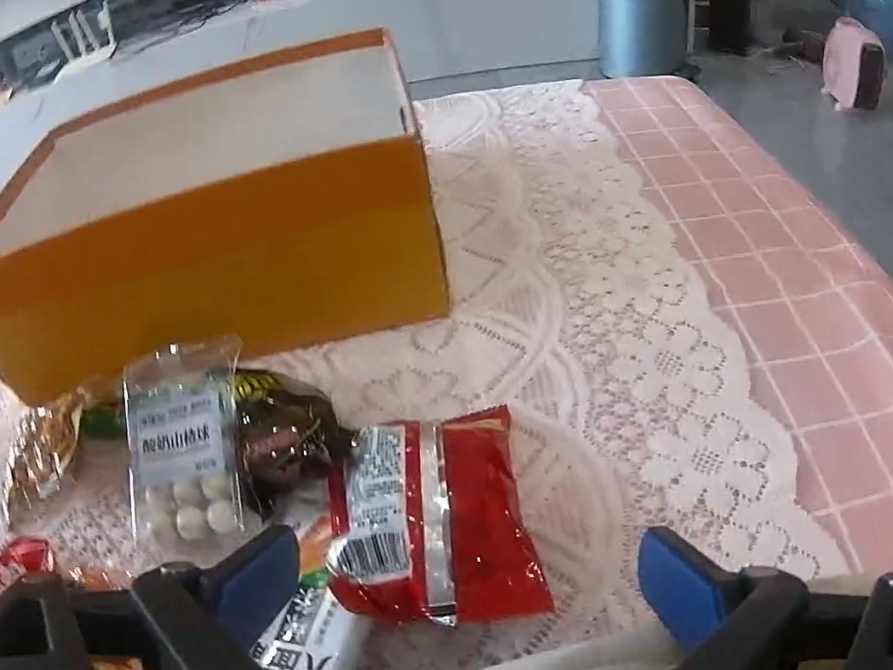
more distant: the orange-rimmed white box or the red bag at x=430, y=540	The orange-rimmed white box
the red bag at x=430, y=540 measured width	7.4 centimetres
